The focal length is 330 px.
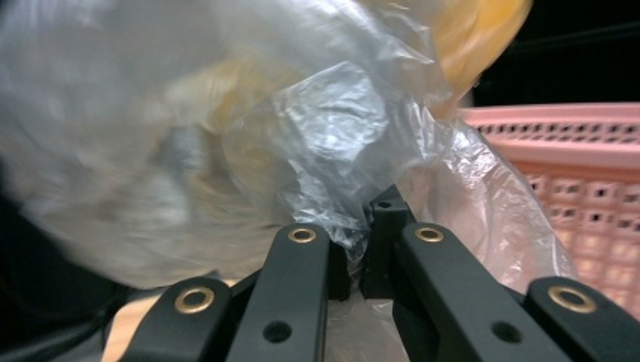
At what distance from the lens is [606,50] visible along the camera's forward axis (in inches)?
42.56

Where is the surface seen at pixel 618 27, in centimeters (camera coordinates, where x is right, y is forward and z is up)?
(95.5, 104.6, 49.2)

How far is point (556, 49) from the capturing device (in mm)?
1176

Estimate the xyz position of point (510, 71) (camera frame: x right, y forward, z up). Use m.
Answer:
(0.795, 1.355, 0.458)

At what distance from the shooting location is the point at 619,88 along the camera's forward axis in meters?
1.10

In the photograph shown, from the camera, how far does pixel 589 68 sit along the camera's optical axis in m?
1.14

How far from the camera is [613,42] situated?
1057mm

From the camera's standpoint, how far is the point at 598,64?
1.11 metres

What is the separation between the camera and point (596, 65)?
1121 mm

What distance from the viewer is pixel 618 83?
1.10m

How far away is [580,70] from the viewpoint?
1165 millimetres
